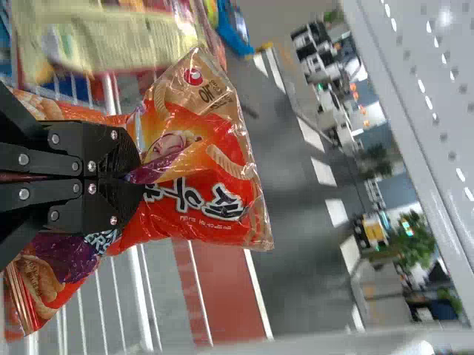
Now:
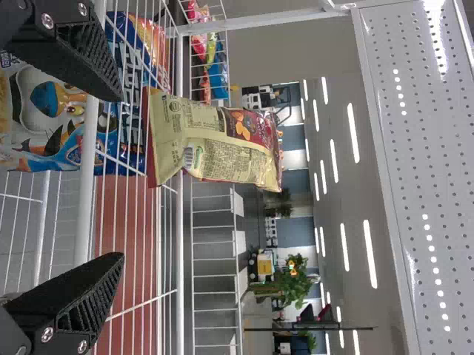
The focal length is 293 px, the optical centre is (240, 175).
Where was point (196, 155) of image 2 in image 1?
[65, 42]
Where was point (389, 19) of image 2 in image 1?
out of view
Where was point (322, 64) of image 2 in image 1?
out of view
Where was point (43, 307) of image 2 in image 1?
on the gripper
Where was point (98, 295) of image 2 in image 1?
on the gripper
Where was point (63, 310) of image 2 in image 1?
on the gripper
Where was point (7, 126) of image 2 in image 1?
out of view
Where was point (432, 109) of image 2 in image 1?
out of view
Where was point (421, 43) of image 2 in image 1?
out of view
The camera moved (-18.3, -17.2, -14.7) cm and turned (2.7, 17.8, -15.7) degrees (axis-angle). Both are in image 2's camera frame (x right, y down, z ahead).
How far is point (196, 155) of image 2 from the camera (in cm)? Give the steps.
Same point in image 1: (65, 42)
Lens distortion: small
Without the rotation = (65, 42) rotated by (-2.7, -17.8, 15.7) degrees = (-25, -39)
Parallax in x = -25 - 196 = -221 px
Pixels from centre = -25 - 240 = -265 px
Depth = (focal length * move right - pixels from centre * move ahead) / parallax = (293 * (-18.3) - (-265) * (-14.7)) / (-221) = (-5361.9 - 3895.5) / (-221) = -9257.4 / (-221) = 41.9 cm
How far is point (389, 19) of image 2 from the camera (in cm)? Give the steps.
Same point in image 1: out of view, so can't triangulate
Estimated depth ~ 53.2 cm
